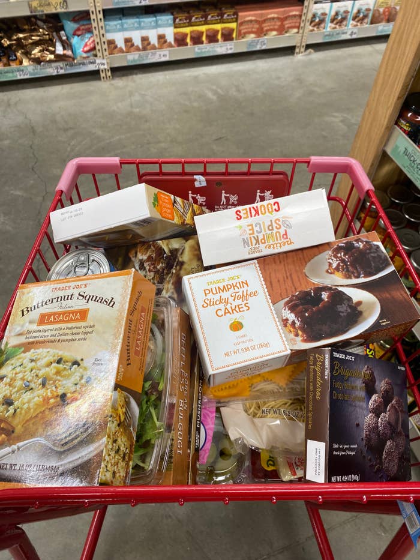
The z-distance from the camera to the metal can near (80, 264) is 68 cm.
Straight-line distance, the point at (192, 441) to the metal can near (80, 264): 26 cm.
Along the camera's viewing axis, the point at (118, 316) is 57 cm out.
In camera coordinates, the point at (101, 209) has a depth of 66 cm.
